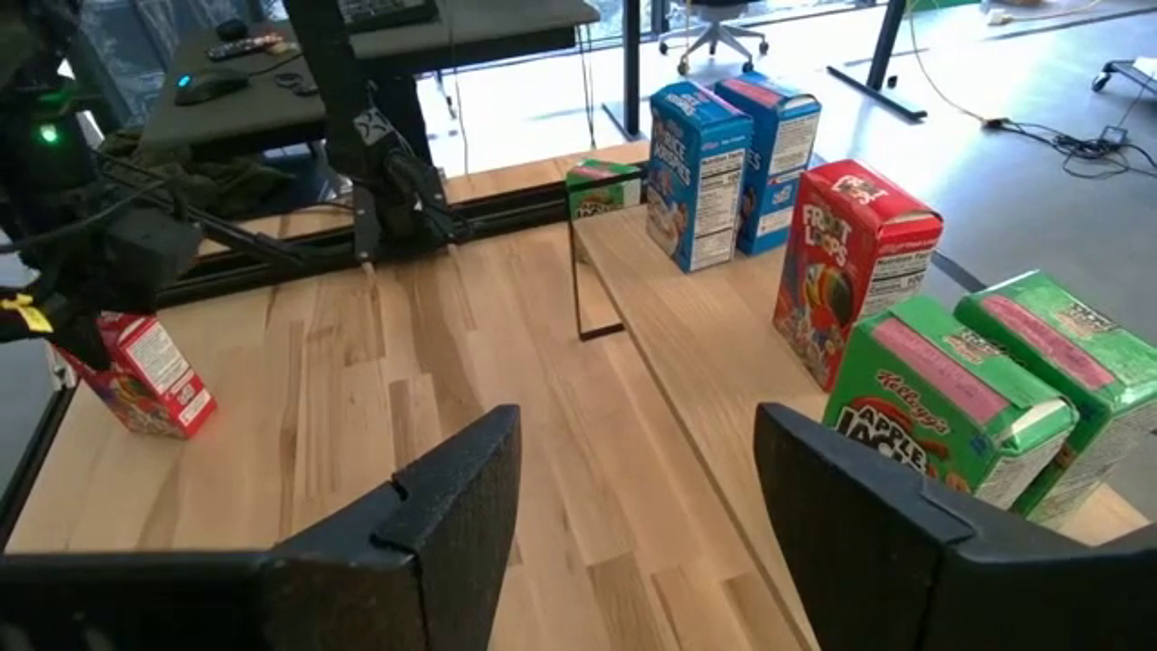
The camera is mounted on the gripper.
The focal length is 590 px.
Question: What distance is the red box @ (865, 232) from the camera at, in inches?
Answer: 11.9 in

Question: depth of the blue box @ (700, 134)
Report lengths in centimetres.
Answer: 38.9 cm

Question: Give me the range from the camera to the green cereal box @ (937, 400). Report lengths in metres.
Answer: 0.219 m

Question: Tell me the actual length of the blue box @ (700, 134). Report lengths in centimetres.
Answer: 13.4 cm

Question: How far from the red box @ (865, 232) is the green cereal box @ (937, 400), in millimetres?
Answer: 114 mm

